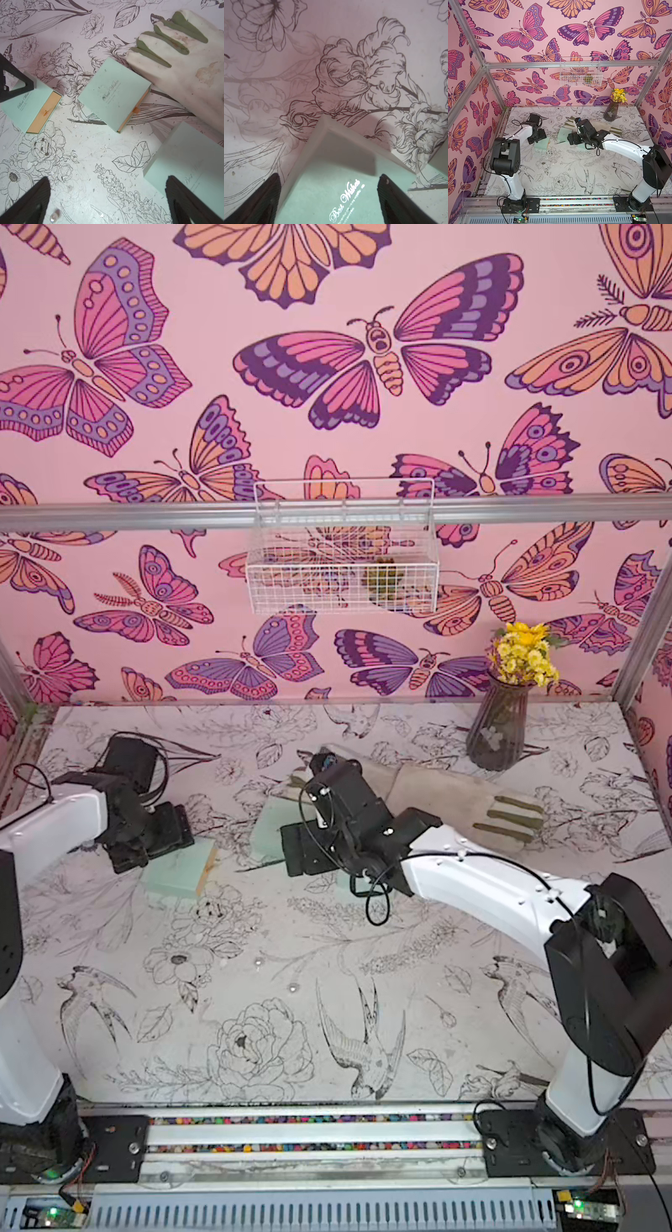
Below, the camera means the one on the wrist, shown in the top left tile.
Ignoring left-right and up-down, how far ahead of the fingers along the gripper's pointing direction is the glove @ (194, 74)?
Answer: 6.0 in.
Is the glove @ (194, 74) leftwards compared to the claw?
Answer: No.
